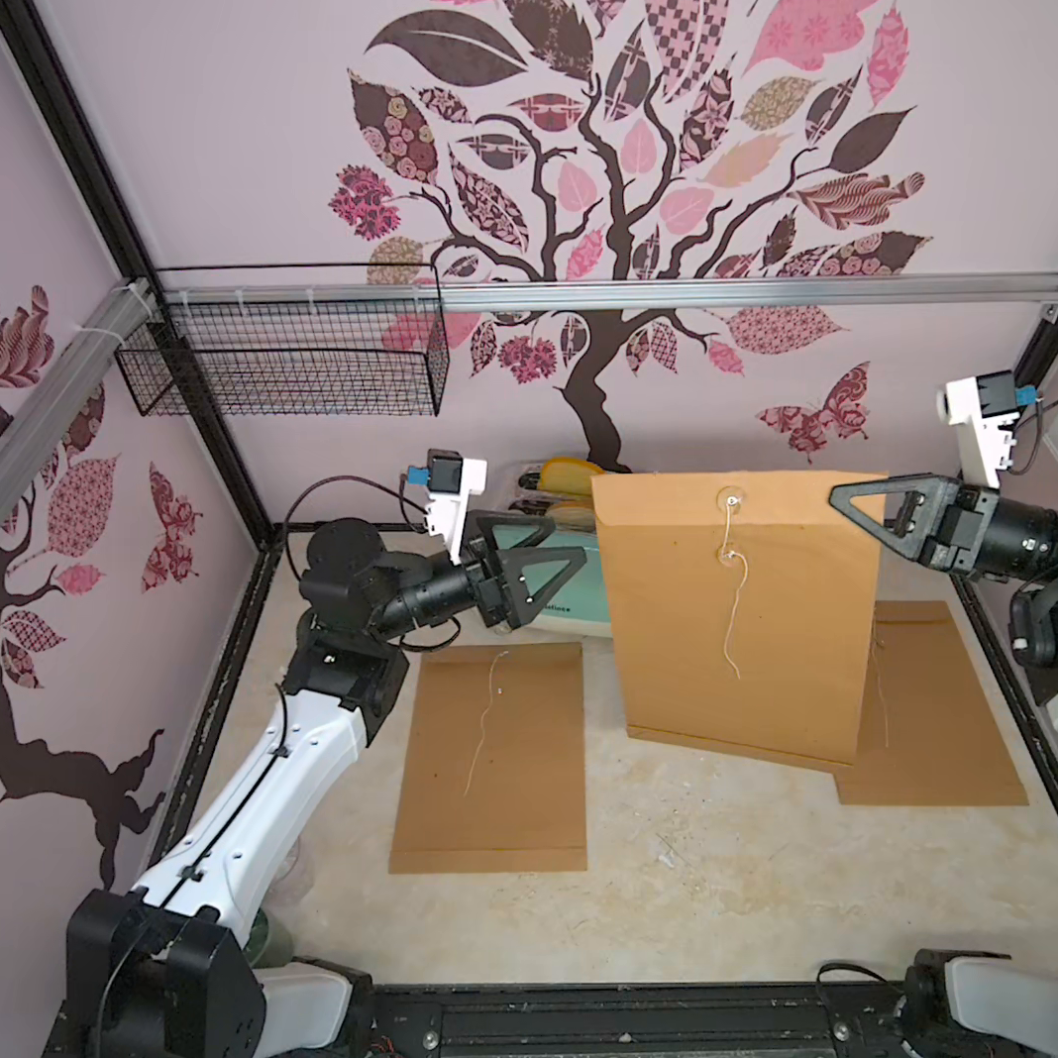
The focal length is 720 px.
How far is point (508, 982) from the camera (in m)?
0.80
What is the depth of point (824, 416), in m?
1.12
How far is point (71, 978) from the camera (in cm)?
41.2
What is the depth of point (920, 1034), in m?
0.68
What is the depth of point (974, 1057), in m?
0.73
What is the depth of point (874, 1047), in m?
0.74
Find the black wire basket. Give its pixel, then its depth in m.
(371, 337), 0.951 m
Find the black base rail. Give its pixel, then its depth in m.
(657, 1038), 0.764 m
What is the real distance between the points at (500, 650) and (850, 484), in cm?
61.9
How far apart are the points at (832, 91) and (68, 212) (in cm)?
86.3
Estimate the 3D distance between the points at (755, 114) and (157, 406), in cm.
77.7
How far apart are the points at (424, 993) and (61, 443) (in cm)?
72.9
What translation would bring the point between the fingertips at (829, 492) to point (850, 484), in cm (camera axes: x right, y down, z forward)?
1.3, -0.5, -0.9
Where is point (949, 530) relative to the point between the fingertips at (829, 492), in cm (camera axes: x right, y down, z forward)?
8.4, 3.1, -1.9
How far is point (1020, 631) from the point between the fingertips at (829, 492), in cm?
16.9
